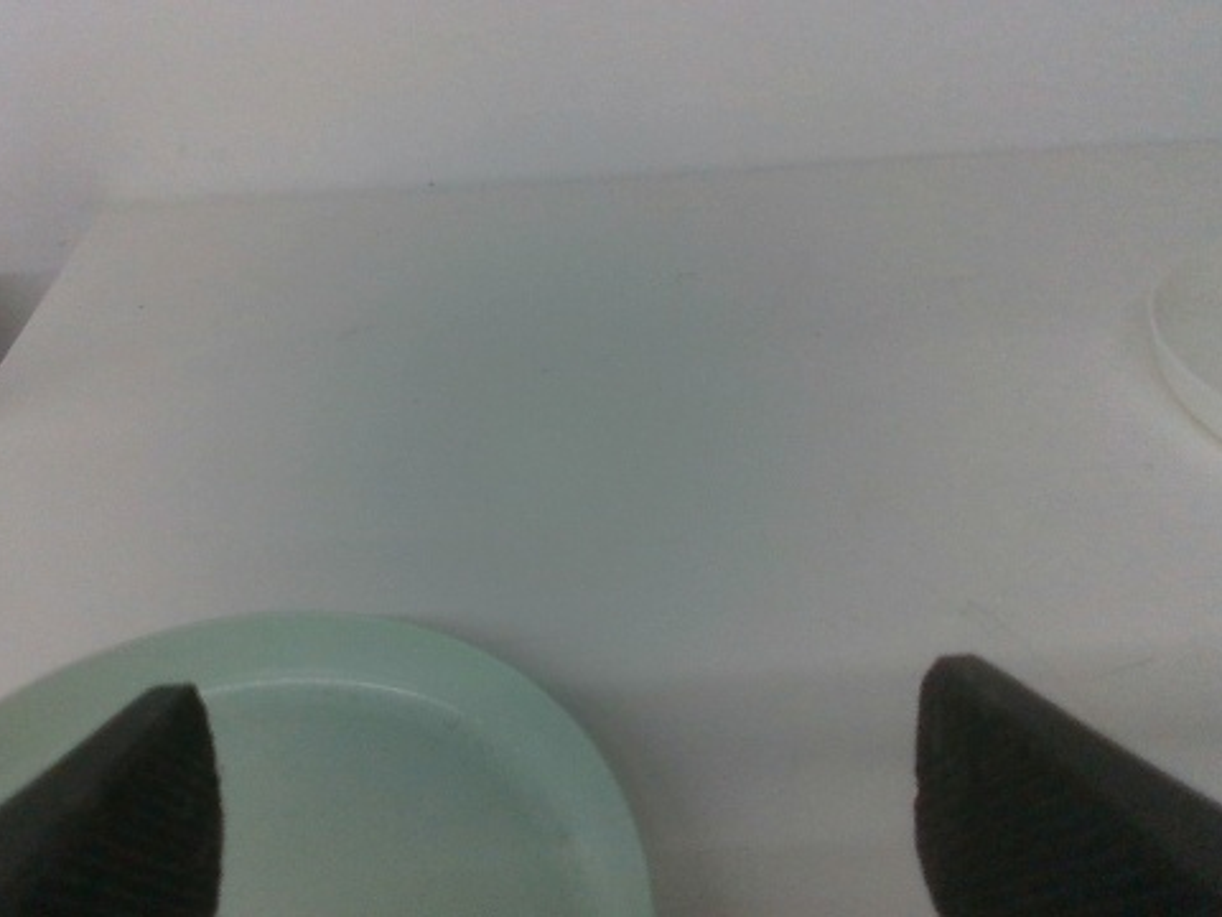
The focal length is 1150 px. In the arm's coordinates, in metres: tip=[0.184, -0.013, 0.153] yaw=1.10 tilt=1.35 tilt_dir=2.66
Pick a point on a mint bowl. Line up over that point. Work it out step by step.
Mint bowl: at (362, 790)
Where the gripper would land: below the image
Error right in the image ≈ -0.047 m
Error up in the image ≈ 0.111 m
Image right, in the arm's axes = (cos(yaw), sin(yaw)) = (cos(1.10), sin(1.10)) = (0.454, 0.891)
Image up, in the arm's axes = (-sin(yaw), cos(yaw)) = (-0.891, 0.454)
Move = error right × image right + error up × image up = -0.047 × (0.454, 0.891) + 0.111 × (-0.891, 0.454) = (-0.120, 0.009) m
Goal = tip + move = (0.184, -0.013) + (-0.120, 0.009) = (0.064, -0.004) m
Distance to move = √((-0.120)² + 0.009²) = 0.120 m
Lined up before moving (within 0.02 m)? 0.120 ≥ 0.02, so no
